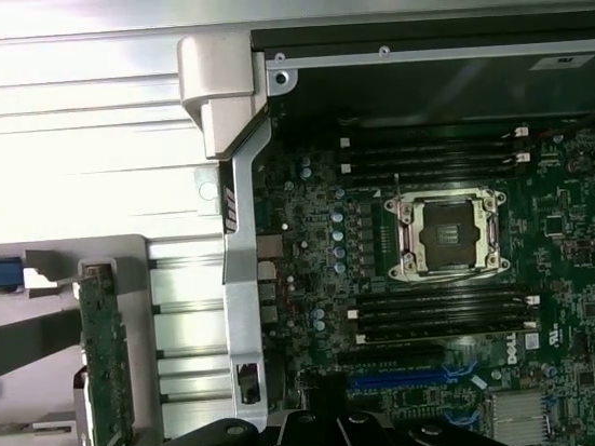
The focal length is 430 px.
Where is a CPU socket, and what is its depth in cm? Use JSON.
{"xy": [447, 227], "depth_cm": 35.2}
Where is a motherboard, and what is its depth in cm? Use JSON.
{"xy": [435, 267], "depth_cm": 35.2}
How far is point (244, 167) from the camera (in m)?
0.22
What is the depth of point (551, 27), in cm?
20.4
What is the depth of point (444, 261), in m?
0.35
